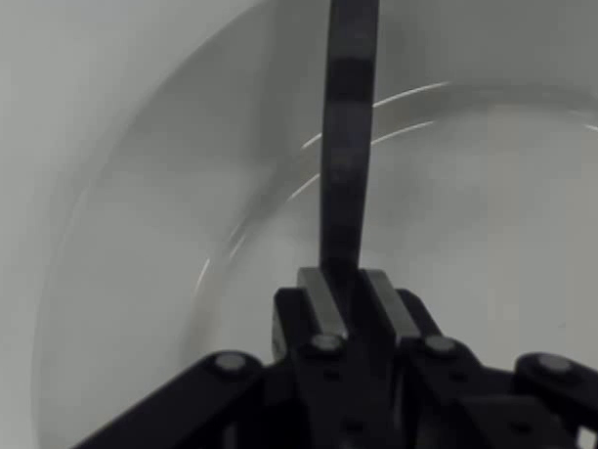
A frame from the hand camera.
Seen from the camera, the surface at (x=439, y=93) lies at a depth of 19.0 cm.
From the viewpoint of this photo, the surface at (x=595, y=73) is 19.0 cm away.
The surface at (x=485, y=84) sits 19.1 cm from the camera.
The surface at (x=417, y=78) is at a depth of 18.8 cm.
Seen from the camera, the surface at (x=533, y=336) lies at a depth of 19.8 cm.
